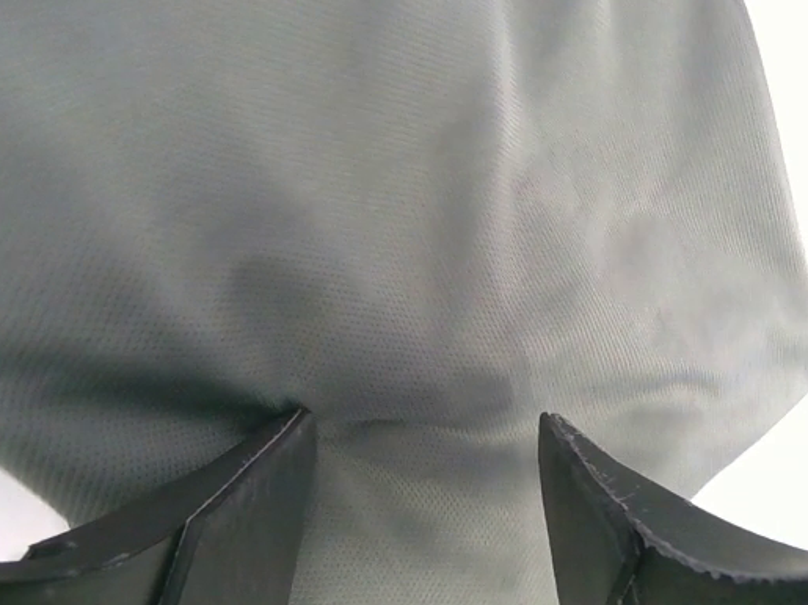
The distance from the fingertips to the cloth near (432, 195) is 0.058 metres.
